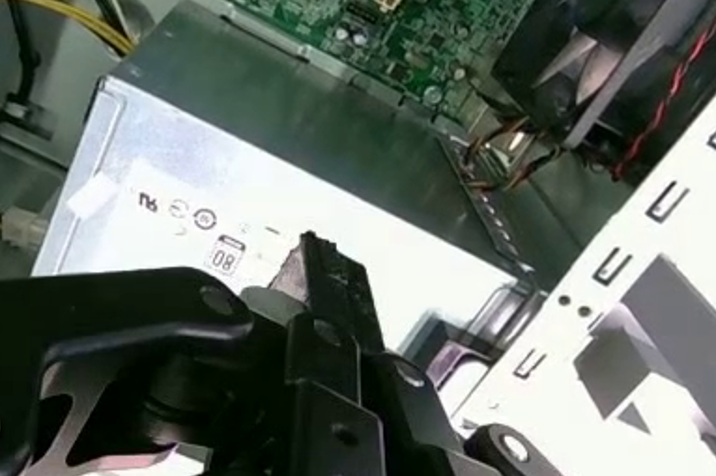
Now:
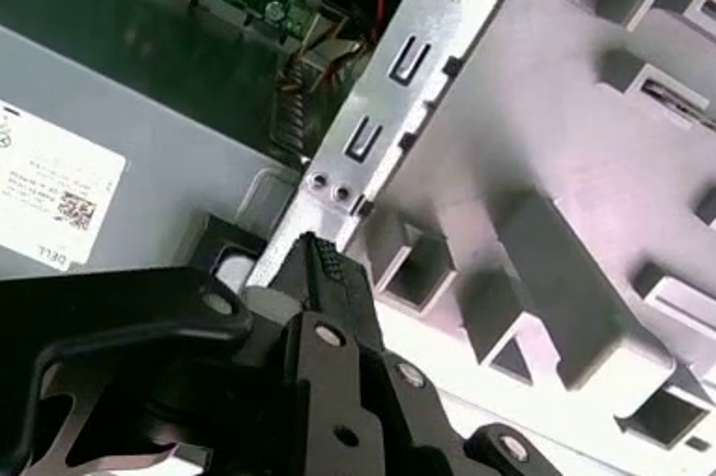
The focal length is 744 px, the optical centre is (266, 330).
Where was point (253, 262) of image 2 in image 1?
[487, 368]
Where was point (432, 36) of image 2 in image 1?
[694, 181]
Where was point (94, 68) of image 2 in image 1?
[354, 193]
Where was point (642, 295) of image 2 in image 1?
out of view
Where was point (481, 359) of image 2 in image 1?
[606, 416]
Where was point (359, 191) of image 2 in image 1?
[600, 309]
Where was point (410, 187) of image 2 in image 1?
hidden
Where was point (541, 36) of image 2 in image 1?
hidden
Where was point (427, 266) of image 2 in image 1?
hidden
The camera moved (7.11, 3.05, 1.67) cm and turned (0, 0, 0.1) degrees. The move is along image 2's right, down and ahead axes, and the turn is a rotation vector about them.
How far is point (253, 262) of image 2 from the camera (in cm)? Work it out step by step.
Same point in image 1: (487, 368)
Lens distortion: small
Without the rotation = (487, 368) rotated by (0, 0, -0.1) degrees = (487, 368)
Shift in x = 487 − 253 = 234 px
Pixels from centre = 487 − 266 = 221 px
Depth = (focal length × move right − pixels from centre × move ahead) / shift = (744 × 7.11 − 221 × 1.67) / 234 = (5289.84 − 369.07) / 234 = 4920.77 / 234 = 21.0 cm
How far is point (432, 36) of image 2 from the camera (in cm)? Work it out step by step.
Same point in image 1: (694, 181)
Lens distortion: small
Without the rotation = (694, 181) rotated by (0, 0, -0.1) degrees = (694, 180)
Shift in x = 694 − 432 = 262 px
Pixels from centre = 694 − 266 = 428 px
Depth = (focal length × move right − pixels from centre × move ahead) / shift = (744 × 7.11 − 428 × 1.67) / 262 = (5289.84 − 714.76) / 262 = 4575.08 / 262 = 17.5 cm
